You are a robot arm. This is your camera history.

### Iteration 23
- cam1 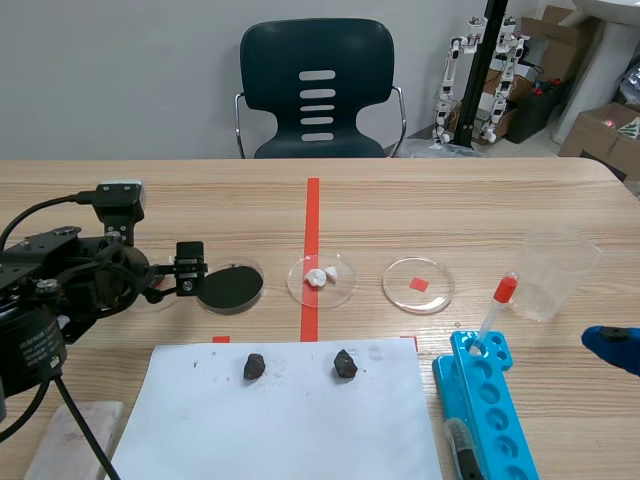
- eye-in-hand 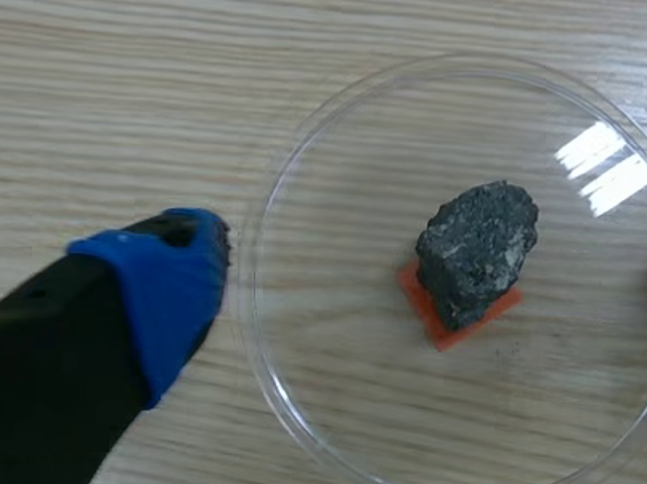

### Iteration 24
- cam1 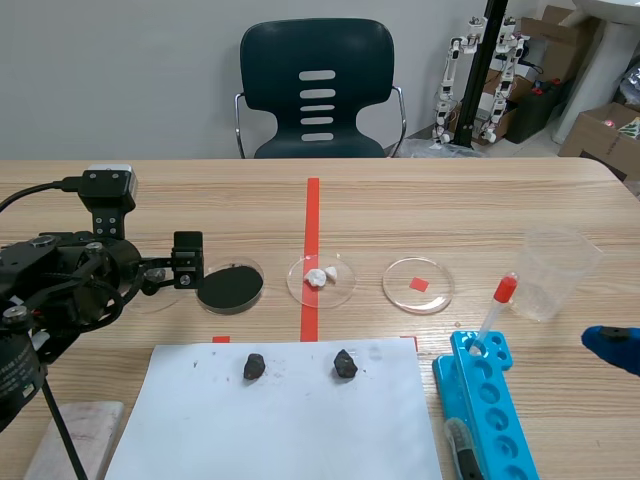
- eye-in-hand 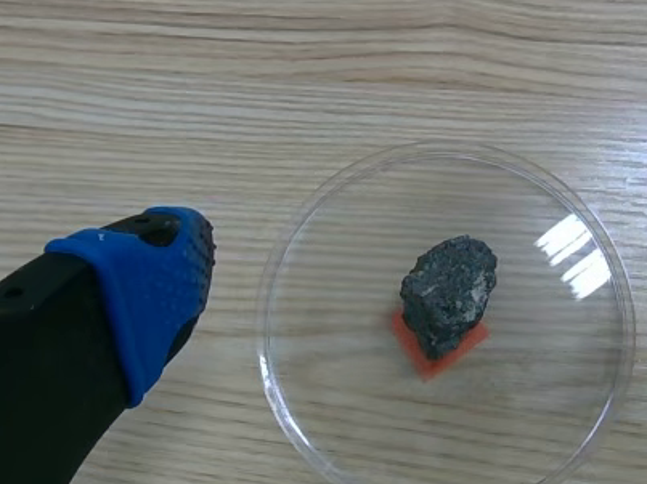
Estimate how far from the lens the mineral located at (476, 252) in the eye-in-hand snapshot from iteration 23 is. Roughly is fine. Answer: 12 cm
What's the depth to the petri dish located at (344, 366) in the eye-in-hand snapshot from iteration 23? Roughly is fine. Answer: 14 cm
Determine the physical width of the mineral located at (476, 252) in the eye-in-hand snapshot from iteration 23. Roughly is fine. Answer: 2 cm
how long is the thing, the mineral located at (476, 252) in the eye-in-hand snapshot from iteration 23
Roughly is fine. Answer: 3 cm
